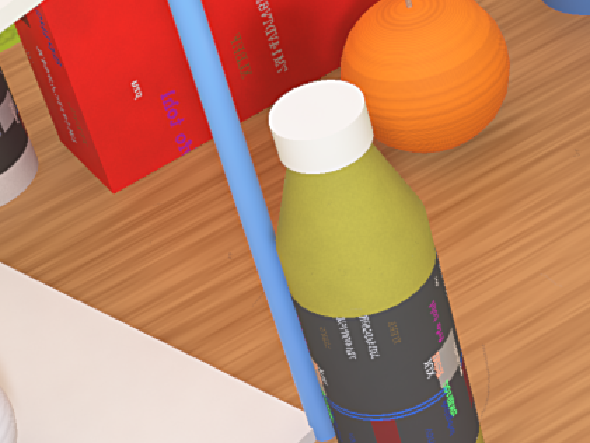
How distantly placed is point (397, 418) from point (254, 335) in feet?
0.437

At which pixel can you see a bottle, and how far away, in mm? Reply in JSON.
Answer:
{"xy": [373, 307], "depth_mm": 605}

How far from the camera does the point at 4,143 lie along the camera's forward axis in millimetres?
855

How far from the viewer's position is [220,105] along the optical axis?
609 mm

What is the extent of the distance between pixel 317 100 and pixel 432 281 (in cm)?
7.2

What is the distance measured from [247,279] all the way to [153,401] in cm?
7.8

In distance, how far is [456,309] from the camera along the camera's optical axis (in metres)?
0.742

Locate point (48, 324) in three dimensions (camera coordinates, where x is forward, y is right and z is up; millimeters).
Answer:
(783, -101, -42)

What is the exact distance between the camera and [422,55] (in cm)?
77.7

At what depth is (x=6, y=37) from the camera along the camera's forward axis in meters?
2.270

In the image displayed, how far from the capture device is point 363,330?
2.003 ft

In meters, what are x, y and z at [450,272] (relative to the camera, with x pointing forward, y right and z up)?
(0.759, 0.061, -0.020)

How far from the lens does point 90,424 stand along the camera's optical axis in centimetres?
73.1

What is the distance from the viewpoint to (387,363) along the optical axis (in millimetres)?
620

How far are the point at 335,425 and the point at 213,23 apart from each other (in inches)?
9.66
